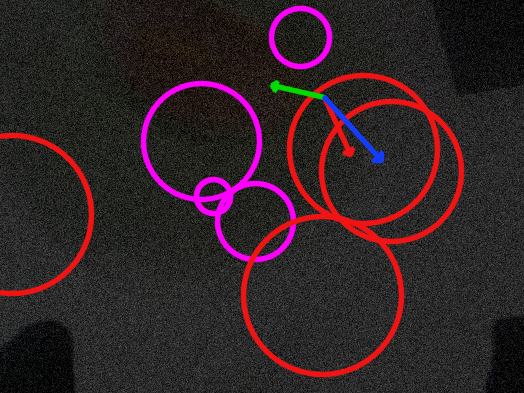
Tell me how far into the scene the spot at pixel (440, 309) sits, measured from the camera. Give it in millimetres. 509
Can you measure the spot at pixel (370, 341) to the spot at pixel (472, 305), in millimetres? 60
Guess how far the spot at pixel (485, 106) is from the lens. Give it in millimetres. 541
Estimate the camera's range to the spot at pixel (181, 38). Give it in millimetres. 463
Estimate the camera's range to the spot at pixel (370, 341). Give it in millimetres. 501
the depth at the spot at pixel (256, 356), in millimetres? 494
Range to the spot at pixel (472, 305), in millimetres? 511
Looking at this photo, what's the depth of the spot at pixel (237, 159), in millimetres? 514
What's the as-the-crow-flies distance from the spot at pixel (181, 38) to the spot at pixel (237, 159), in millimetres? 82
